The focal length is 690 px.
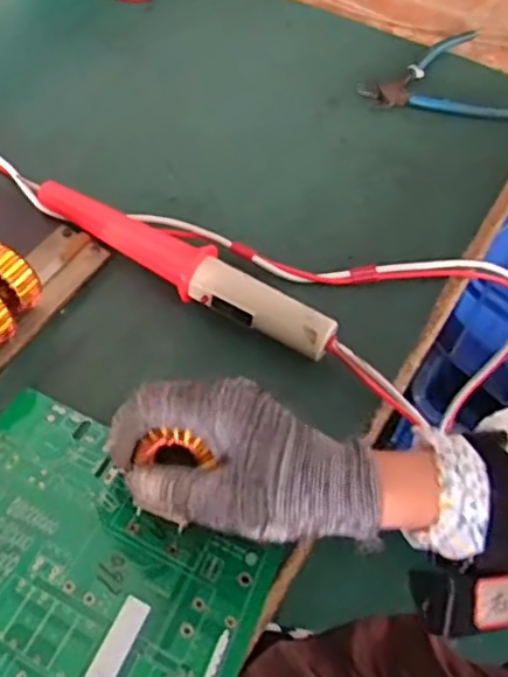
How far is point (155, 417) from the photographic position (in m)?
0.371

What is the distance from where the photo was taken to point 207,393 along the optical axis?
366mm

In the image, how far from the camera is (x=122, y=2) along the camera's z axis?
0.677 metres

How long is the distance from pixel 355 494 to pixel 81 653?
148 millimetres

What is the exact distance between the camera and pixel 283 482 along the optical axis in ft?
1.166

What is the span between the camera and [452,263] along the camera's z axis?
0.524 meters

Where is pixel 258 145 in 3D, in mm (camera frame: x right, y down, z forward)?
(4, -167, 579)

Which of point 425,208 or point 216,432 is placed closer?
point 216,432

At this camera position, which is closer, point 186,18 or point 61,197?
point 61,197

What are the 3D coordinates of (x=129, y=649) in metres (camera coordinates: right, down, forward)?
(-0.061, 0.143, 0.348)

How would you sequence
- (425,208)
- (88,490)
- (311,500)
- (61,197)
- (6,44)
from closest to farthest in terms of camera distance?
1. (311,500)
2. (88,490)
3. (61,197)
4. (425,208)
5. (6,44)

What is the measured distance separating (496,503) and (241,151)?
33.3cm

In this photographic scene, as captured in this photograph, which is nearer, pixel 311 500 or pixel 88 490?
pixel 311 500

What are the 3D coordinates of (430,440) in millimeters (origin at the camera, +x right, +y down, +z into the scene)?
(88, 49, 388)

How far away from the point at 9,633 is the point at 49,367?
169mm

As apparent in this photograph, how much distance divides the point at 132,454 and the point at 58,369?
104 mm

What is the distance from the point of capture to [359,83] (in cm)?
62.3

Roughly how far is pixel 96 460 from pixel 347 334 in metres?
0.193

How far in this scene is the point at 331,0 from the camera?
70.9cm

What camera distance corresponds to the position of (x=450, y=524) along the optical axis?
0.373m

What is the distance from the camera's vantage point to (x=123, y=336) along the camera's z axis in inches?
18.74

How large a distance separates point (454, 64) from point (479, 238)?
0.220m

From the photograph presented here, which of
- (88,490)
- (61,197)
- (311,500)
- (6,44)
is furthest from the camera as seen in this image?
(6,44)
